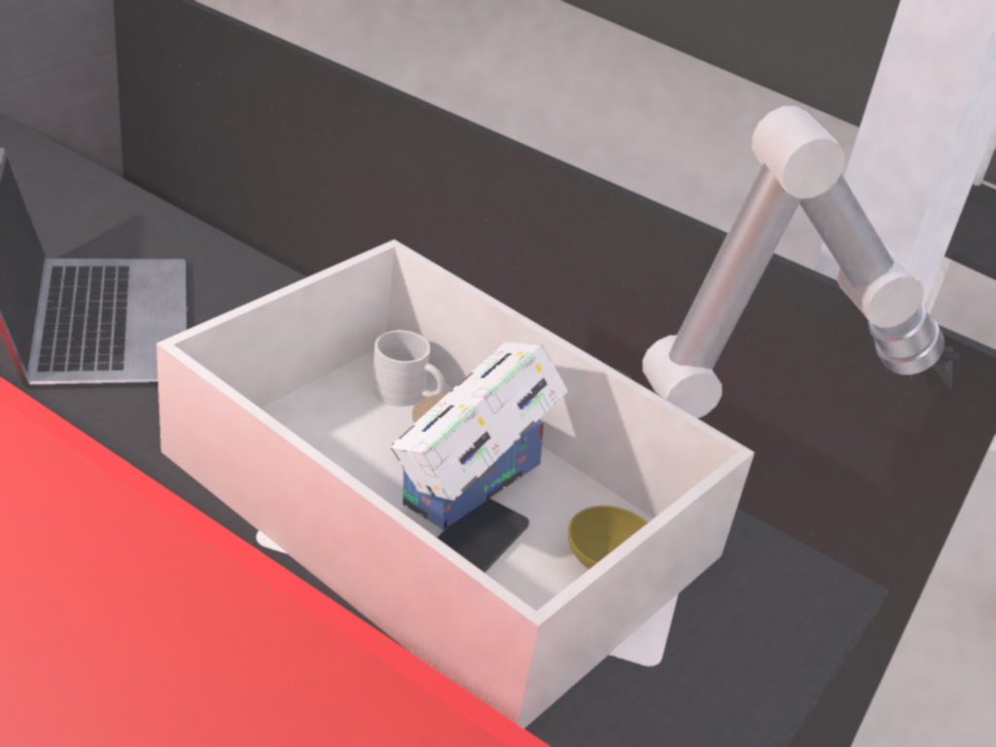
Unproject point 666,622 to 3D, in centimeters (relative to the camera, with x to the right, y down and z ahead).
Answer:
(19.8, 29.2, 147.7)

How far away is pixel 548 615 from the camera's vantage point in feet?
4.046

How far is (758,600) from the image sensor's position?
1526 millimetres

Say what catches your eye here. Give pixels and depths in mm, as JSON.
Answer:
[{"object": "laptop", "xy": [82, 306], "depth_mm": 1814}, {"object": "mug", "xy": [403, 375], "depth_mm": 1706}]

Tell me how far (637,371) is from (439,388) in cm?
45.7

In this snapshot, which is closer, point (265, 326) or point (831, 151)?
point (831, 151)

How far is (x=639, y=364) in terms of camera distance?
2.041 meters

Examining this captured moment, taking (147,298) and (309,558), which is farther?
(147,298)

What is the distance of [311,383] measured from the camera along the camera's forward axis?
1.754 m

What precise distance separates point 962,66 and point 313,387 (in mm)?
1253

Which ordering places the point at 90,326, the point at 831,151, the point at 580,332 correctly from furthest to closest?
the point at 580,332, the point at 90,326, the point at 831,151

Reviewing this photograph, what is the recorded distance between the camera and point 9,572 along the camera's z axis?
1287 mm

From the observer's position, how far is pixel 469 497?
1556 mm

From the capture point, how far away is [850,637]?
1496 millimetres

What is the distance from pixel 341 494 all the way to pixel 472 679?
0.241 meters

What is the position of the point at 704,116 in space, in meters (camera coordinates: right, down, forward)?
(0.752, -0.937, 4.589)

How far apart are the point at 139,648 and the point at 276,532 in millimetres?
321

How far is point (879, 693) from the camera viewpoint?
2.467m
